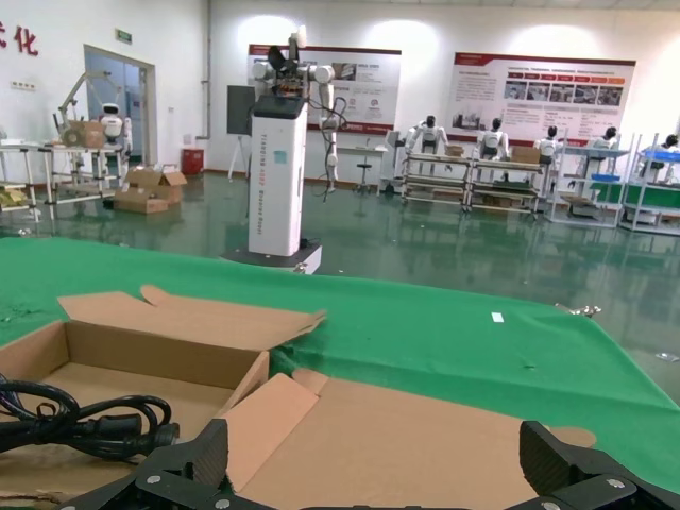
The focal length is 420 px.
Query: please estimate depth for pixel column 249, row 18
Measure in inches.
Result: 260 inches.
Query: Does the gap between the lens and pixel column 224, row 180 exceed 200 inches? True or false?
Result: True.
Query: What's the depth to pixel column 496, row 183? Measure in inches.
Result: 245 inches.
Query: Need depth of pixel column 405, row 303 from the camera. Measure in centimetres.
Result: 71 centimetres.
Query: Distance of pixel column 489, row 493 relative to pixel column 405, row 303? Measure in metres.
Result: 0.40 metres.
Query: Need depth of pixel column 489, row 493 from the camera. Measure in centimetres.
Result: 33 centimetres.
